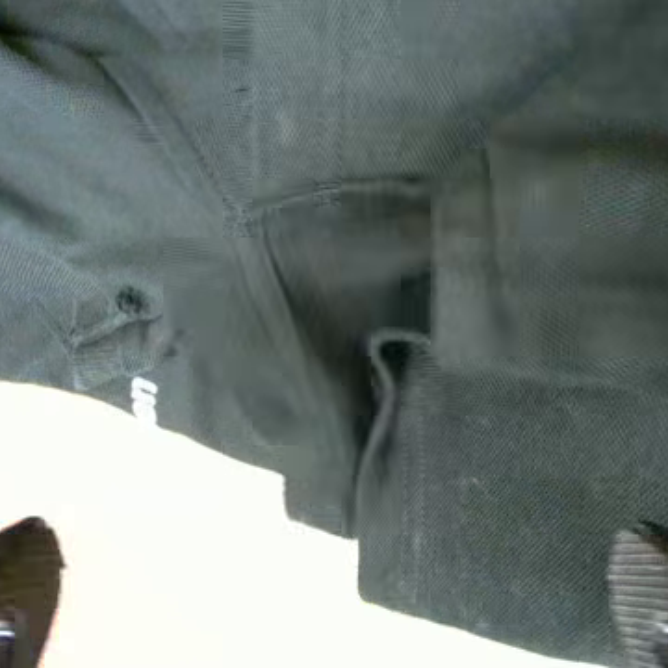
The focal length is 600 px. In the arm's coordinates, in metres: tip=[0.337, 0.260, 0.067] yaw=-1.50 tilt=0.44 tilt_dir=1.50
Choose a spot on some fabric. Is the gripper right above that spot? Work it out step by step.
Fabric: pixel (175, 158)
Where the gripper would land: (443, 392)
Error right in the image ≈ -0.066 m
Error up in the image ≈ 0.053 m
Image right, in the arm's axes = (cos(yaw), sin(yaw)) = (cos(-1.50), sin(-1.50)) = (0.071, -0.997)
Image up, in the arm's axes = (-sin(yaw), cos(yaw)) = (0.997, 0.071)
Move = error right * image right + error up * image up = -0.066 * (0.071, -0.997) + 0.053 * (0.997, 0.071) = (0.048, 0.070) m
Goal = tip + move = (0.337, 0.260) + (0.048, 0.070) = (0.385, 0.330) m
Distance to move = sqrt(0.048^2 + 0.070^2) = 0.085 m
Lined up (within 0.02 m)? 0.085 >= 0.02, so no
